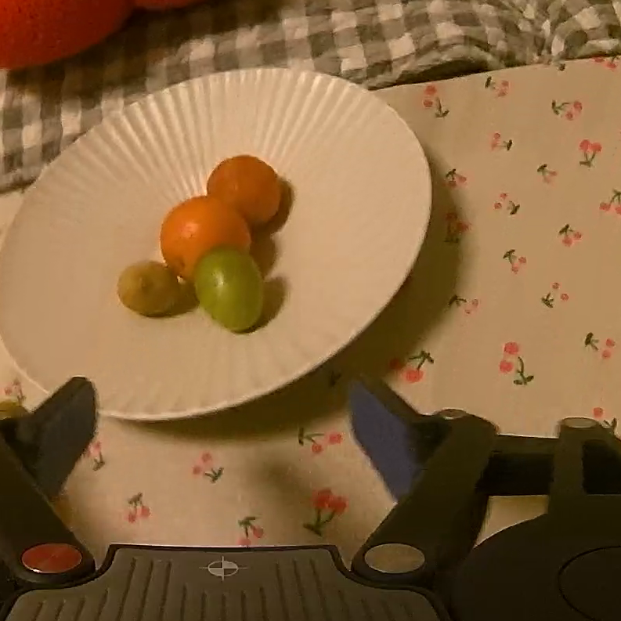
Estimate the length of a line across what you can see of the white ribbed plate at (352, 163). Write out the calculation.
Real size ≈ 20.6 cm
Edges: (7, 349), (414, 136)
Apparent size = √((414 − 7)² + (349 − 136)²) = 459 px
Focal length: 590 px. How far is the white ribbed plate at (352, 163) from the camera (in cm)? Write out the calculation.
Depth = focal length × real size / apparent size = 590 × 20.6 / 459 = 26.5 cm
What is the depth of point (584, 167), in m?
0.253
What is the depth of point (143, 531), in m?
0.211
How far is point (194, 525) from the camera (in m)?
0.206
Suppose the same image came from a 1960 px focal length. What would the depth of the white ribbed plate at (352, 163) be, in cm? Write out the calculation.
Depth = focal length × real size / apparent size = 1960 × 20.6 / 459 = 88.0 cm
